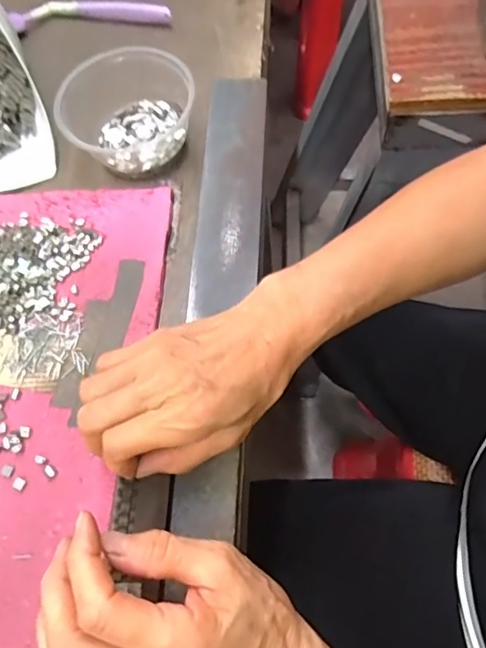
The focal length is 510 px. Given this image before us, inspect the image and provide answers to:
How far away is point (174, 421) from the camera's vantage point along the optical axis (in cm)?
25.4

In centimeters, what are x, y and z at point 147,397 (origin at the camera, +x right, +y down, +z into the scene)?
(-5.0, 3.8, 26.2)

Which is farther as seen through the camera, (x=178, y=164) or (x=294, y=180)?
(x=294, y=180)

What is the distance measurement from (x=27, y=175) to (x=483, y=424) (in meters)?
0.50

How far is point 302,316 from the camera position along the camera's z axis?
0.942 feet

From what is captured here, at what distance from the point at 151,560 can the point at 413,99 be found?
448 millimetres

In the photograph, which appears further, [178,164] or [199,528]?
[178,164]

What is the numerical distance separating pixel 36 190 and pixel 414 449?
0.46 meters

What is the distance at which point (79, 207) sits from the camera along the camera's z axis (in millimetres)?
398

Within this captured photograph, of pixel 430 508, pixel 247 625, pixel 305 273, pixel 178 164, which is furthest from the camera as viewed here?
pixel 430 508

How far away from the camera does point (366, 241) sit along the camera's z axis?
30.8cm

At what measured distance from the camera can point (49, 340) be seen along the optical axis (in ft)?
1.16

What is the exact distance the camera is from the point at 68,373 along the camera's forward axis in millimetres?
345

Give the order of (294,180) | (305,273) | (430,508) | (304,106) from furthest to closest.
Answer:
(304,106) > (294,180) > (430,508) > (305,273)

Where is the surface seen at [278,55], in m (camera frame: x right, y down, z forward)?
(0.088, -0.675, 1.276)

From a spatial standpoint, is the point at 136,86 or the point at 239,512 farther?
the point at 136,86

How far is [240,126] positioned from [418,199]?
180mm

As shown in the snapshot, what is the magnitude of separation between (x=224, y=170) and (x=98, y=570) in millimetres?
301

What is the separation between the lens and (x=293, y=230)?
0.99 meters

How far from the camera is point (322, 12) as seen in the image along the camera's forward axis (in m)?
1.15

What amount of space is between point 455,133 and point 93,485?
46.5 cm

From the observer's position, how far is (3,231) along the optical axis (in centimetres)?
39.1

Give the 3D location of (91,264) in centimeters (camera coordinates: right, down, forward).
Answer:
(-11.2, -4.4, 37.5)
